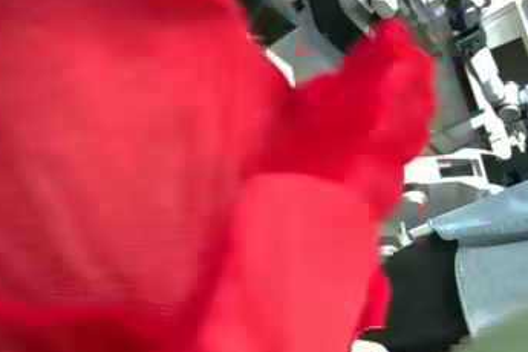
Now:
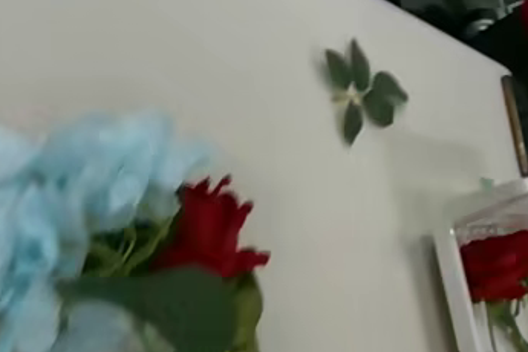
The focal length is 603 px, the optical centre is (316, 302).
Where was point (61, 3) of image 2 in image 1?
out of view
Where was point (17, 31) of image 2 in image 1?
out of view
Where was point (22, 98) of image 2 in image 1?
out of view
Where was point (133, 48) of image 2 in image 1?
out of view
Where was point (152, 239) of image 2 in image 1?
out of view
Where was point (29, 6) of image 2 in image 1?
out of view
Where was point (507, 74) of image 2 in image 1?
out of view
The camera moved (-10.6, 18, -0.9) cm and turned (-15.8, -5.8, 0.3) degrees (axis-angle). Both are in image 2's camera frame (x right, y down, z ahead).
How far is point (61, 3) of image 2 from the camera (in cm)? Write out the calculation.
Same point in image 1: out of view, so can't triangulate
Depth by eye ≈ 37.4 cm
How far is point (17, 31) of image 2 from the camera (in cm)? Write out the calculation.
Same point in image 1: out of view, so can't triangulate
Depth by eye ≈ 34.8 cm
